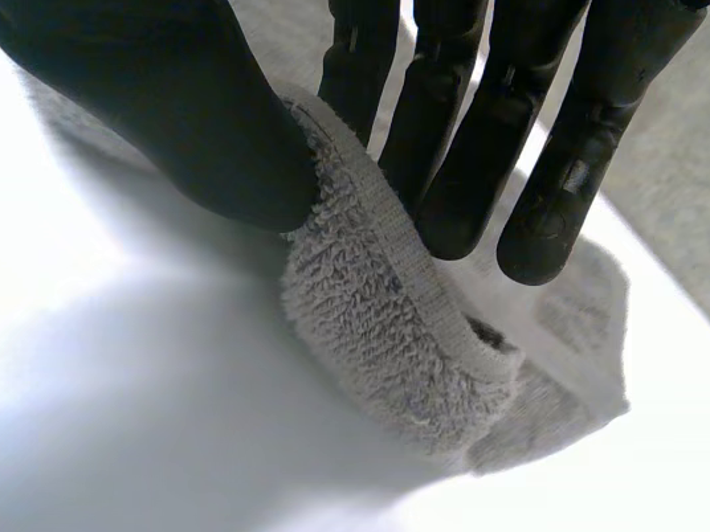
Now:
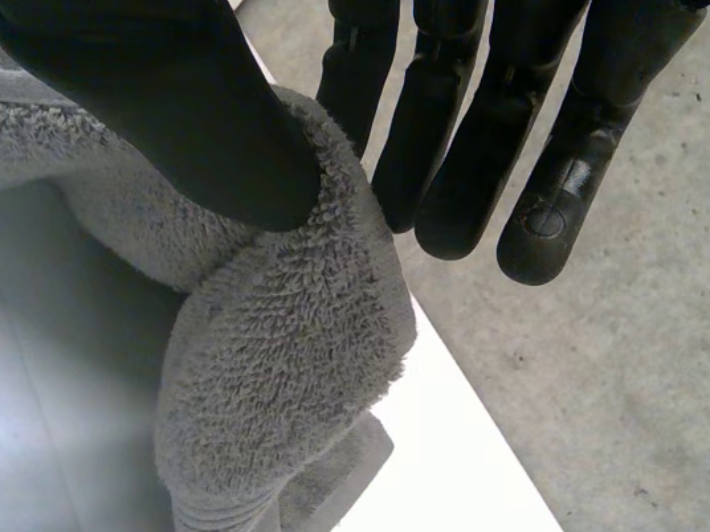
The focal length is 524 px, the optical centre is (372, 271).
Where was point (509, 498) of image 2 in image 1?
out of view
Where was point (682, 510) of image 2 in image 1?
out of view
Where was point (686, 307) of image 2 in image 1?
out of view
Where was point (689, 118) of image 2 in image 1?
out of view
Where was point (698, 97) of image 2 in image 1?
out of view
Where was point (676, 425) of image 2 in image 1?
out of view
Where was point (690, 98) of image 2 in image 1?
out of view
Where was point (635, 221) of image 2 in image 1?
out of view
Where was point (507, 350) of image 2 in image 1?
out of view
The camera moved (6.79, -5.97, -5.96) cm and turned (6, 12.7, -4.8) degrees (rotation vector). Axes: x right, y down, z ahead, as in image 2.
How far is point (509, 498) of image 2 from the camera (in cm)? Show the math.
Same point in image 1: out of view, so can't triangulate
Depth by eye ≈ 61.0 cm
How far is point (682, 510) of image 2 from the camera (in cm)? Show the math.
Same point in image 1: out of view, so can't triangulate
Depth by eye ≈ 58.6 cm
